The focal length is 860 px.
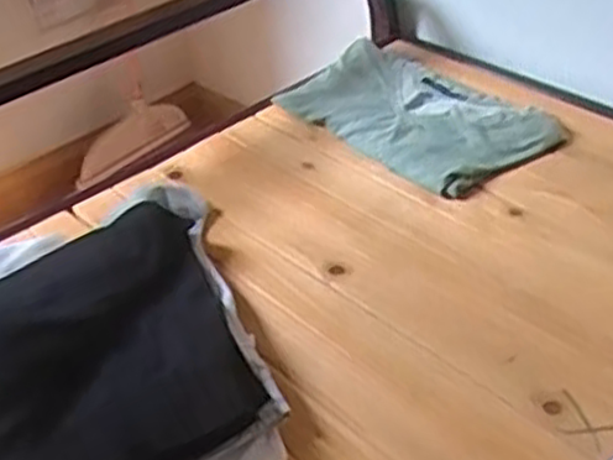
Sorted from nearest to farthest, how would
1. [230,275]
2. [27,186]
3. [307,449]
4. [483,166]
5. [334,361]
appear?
[307,449], [334,361], [230,275], [483,166], [27,186]

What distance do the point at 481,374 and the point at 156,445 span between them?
0.849 feet

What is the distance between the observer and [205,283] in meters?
0.75

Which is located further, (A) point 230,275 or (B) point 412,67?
(B) point 412,67

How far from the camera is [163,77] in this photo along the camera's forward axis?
1563 mm

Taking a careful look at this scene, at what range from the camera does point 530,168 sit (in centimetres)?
89.8

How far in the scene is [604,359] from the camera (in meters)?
0.67

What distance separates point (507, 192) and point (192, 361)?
0.39 metres

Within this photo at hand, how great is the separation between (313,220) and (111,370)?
288mm

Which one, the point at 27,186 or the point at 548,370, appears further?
the point at 27,186

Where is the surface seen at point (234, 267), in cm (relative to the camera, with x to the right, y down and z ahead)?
(-6.9, 3.6, 82.1)

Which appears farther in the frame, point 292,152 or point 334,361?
point 292,152

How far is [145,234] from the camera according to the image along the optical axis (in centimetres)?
78.0

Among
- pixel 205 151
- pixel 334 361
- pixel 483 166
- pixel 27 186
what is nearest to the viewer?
pixel 334 361

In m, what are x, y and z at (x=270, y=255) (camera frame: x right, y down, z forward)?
(-0.035, 0.024, 0.824)

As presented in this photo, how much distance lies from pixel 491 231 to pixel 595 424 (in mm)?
249

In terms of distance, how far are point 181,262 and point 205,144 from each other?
10.75 inches

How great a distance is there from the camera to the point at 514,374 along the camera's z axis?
26.65 inches

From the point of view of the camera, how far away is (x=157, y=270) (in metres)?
0.74

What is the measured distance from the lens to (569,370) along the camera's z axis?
67.1 cm

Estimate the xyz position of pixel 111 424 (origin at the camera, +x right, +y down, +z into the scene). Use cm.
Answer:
(-13.6, 13.6, 60.6)

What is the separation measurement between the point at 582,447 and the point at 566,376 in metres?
0.07

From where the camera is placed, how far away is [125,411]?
61.4 centimetres
